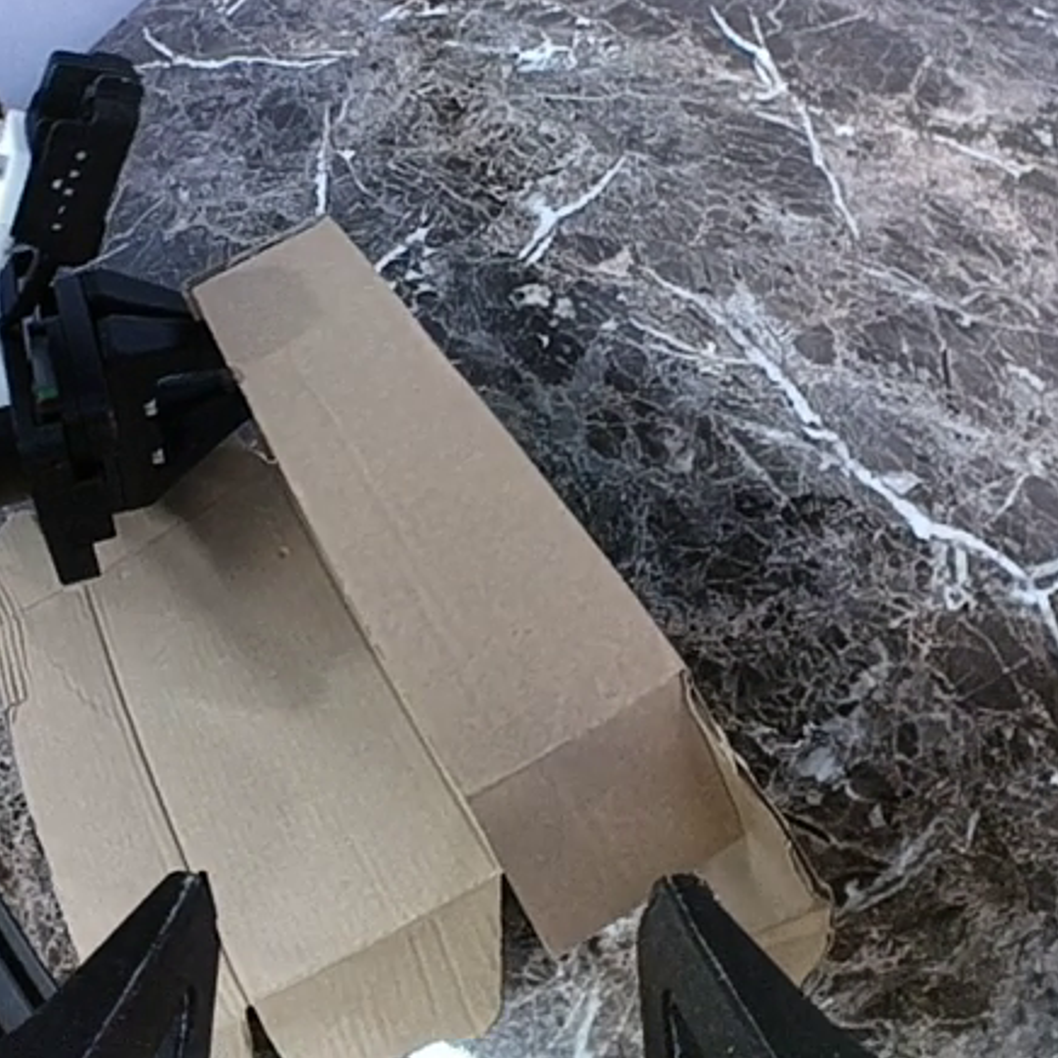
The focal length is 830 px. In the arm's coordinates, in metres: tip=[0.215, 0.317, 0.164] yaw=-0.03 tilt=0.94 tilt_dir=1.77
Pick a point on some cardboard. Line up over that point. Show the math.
Cardboard: pixel (350, 683)
Where the gripper would land: (523, 903)
Error right in the image ≈ -0.066 m
Error up in the image ≈ 0.064 m
Image right, in the arm's axes = (cos(yaw), sin(yaw)) = (cos(-0.03), sin(-0.03)) = (1.000, -0.030)
Image up, in the arm's axes = (-sin(yaw), cos(yaw)) = (0.030, 1.000)
Move = error right * image right + error up * image up = -0.066 * (1.000, -0.030) + 0.064 * (0.030, 1.000) = (-0.064, 0.066) m
Goal = tip + move = (0.215, 0.317) + (-0.064, 0.066) = (0.151, 0.383) m
Distance to move = sqrt((-0.064)^2 + 0.066^2) = 0.092 m
Lined up already (within 0.02 m)? 0.092 >= 0.02, so no
